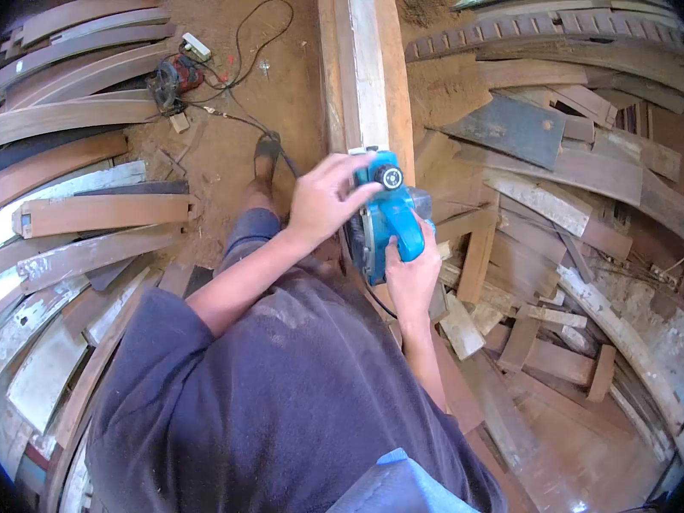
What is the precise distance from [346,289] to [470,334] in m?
1.12

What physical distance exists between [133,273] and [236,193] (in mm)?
754

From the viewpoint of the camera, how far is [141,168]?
99.1cm

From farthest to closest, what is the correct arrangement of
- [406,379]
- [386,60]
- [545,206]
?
[545,206] → [386,60] → [406,379]

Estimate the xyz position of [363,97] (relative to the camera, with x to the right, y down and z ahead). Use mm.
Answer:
(36, -276, 398)

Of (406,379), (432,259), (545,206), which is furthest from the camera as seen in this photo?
(545,206)

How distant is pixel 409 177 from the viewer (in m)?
0.61

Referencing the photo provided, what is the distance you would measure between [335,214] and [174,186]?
112.8 centimetres

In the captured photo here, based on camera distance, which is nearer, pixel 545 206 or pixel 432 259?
pixel 432 259

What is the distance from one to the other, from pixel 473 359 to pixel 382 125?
4.333ft

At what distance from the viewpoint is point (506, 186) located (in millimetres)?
1147

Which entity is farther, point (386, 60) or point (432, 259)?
point (386, 60)

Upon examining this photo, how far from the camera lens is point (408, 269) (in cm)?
35.9

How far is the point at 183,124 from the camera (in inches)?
37.23

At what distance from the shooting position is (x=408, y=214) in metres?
0.38

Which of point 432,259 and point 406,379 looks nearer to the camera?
point 406,379

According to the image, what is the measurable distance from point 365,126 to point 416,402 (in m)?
0.43

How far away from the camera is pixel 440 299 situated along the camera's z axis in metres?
1.38

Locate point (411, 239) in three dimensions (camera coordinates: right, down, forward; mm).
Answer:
(98, -23, 364)

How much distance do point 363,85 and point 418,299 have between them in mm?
366

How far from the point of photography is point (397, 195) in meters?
0.41

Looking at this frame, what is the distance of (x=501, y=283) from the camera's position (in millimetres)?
1281

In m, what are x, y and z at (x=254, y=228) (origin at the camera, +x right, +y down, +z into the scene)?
(-0.236, -0.073, 0.684)
